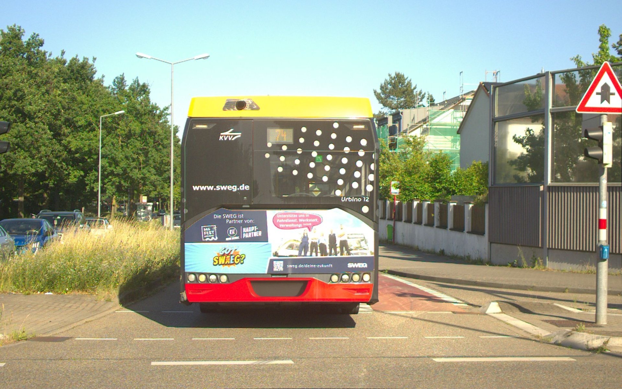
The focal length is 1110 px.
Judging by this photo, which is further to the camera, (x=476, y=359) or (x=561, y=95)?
(x=561, y=95)

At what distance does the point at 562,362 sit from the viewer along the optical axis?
463 inches

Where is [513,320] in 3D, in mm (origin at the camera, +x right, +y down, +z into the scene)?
(3221, 2031, 17499)

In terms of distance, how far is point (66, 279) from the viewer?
19.3 m

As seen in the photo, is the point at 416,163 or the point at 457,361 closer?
the point at 457,361

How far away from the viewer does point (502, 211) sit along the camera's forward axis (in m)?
34.1

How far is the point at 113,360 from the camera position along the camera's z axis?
469 inches

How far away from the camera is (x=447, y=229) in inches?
1704

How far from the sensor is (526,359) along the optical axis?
476 inches

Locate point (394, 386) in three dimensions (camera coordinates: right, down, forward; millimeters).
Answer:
(778, 1769, 10113)

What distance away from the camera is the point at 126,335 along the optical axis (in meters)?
14.6

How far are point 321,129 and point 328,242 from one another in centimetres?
139

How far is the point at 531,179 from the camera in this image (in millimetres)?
32746

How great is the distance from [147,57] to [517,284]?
28486 millimetres

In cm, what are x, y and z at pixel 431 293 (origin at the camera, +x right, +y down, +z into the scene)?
(271, 226, 2456)

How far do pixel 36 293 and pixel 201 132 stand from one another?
6.95 m

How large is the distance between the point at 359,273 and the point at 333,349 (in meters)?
1.09

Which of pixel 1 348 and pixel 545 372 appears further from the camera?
pixel 1 348

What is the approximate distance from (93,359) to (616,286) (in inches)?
662

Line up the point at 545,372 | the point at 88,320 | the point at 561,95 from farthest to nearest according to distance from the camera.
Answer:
the point at 561,95 > the point at 88,320 > the point at 545,372

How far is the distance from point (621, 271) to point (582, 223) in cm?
183

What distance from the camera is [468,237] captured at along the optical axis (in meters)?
39.3

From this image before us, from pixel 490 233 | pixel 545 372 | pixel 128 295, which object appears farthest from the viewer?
pixel 490 233
